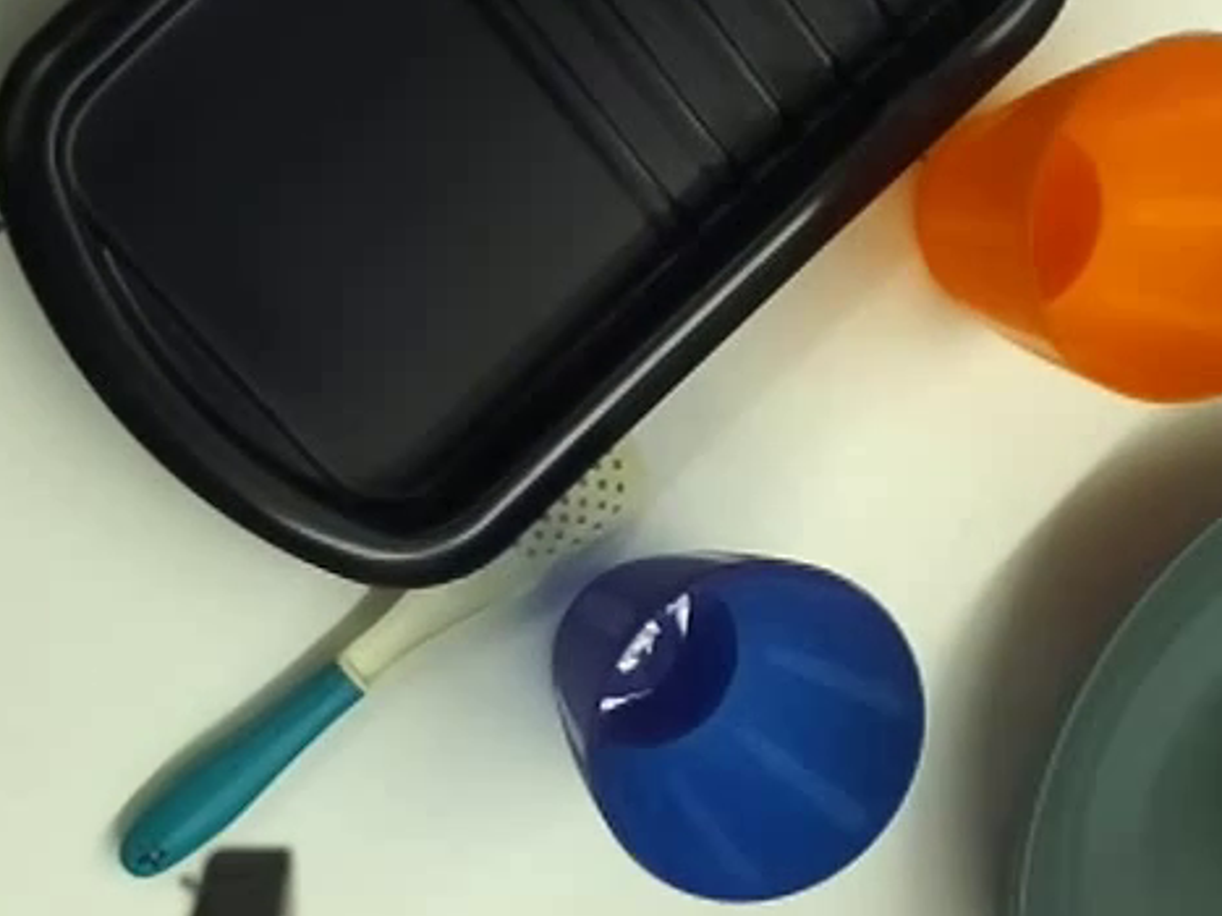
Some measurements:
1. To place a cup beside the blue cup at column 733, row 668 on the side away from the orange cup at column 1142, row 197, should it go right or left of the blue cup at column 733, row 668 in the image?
left
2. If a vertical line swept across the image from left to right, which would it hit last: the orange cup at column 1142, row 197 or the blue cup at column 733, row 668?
the orange cup
